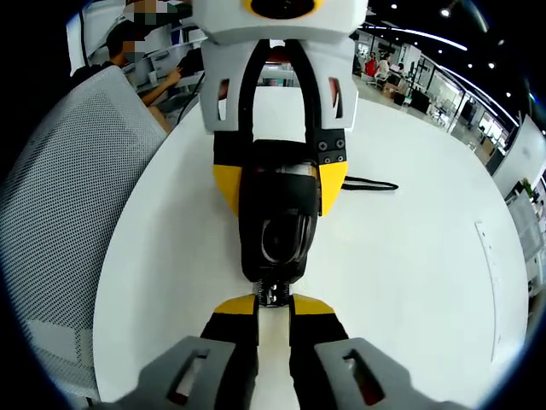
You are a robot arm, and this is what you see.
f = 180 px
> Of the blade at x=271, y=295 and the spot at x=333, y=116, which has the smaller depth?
In the depth comparison of the blade at x=271, y=295 and the spot at x=333, y=116, the closer one is the spot at x=333, y=116.
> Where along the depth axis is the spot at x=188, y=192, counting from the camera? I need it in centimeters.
The camera depth at the spot at x=188, y=192 is 18.6 centimeters.
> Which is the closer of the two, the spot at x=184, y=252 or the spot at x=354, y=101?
Comparing the spot at x=184, y=252 and the spot at x=354, y=101, the smaller distance from the camera belongs to the spot at x=354, y=101.
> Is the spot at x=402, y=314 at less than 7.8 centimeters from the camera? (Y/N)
N
